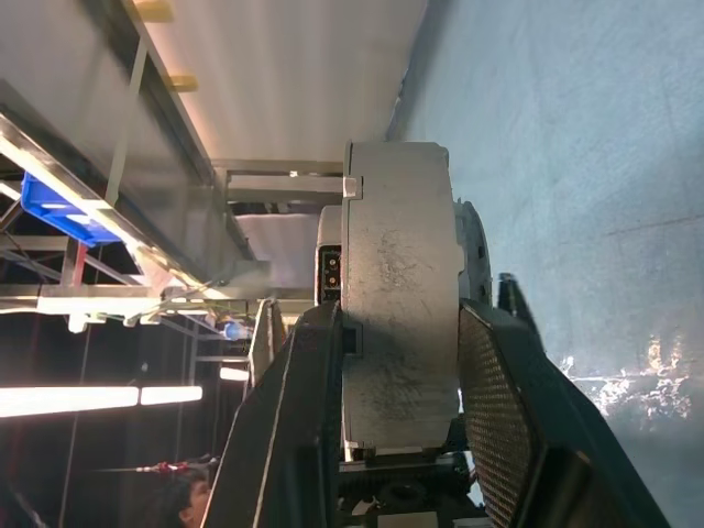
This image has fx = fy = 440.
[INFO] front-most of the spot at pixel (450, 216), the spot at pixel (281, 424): the spot at pixel (281, 424)
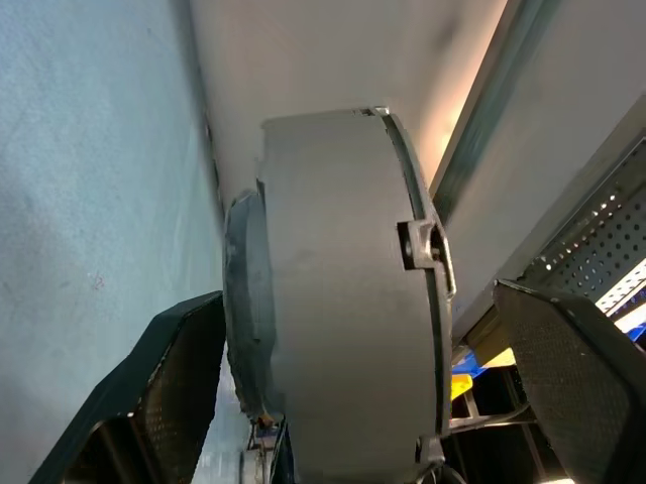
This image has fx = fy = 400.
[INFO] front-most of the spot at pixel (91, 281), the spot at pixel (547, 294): the spot at pixel (547, 294)
